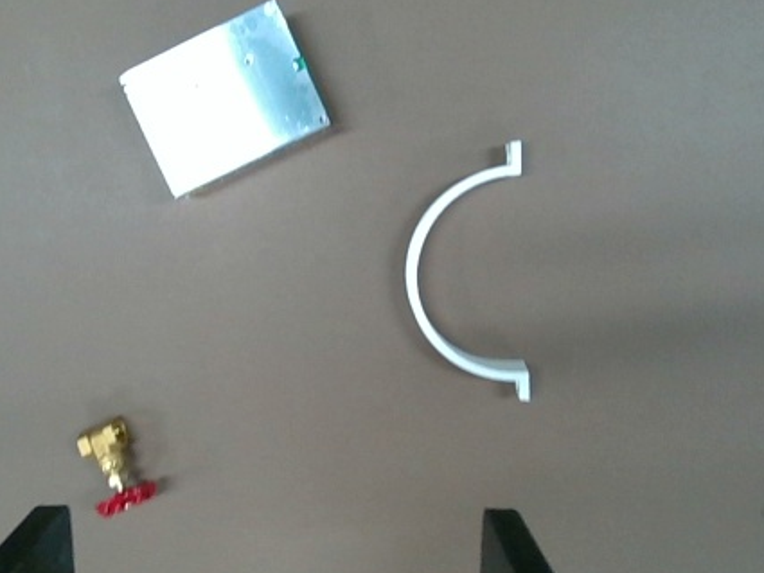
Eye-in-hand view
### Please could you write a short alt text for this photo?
Assorted hardware parts spread out on a plain surface, seen from a robot gripper's camera.

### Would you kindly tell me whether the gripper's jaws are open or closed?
They are open.

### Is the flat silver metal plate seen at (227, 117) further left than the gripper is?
yep

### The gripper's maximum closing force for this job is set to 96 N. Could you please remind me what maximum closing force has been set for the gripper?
The maximum closing force is set to 96 N.

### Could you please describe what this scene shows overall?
Three separate objects rest on a plain brownish-grey surface: a shiny silver rectangular metal piece, a white curved bracket-like part, and a brass valve with a red handle. Two dark gripper fingertips are visible along the bottom edge.

